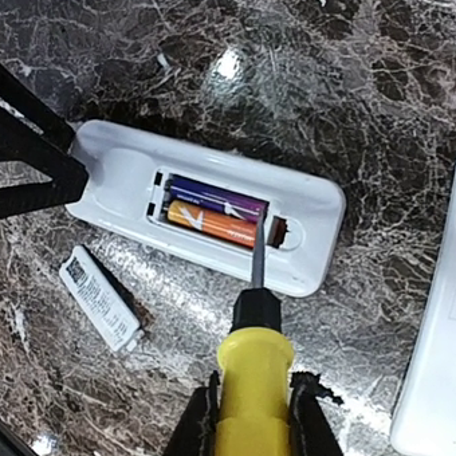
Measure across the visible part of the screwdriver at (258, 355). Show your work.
Physical span ≈ 1.8 cm
Edge pixels: (217, 355), (293, 355)
Apparent span = 293 − 217 = 76 px
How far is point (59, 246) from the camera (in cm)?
23.4
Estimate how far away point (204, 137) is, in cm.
21.0
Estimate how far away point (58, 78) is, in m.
0.238
